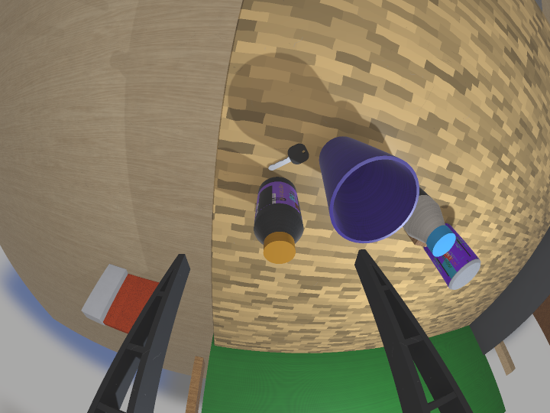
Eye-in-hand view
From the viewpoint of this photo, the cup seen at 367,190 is 24.1 cm away.
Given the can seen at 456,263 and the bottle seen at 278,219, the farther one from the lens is the can.
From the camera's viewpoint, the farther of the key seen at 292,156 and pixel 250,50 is the key seen at 292,156.
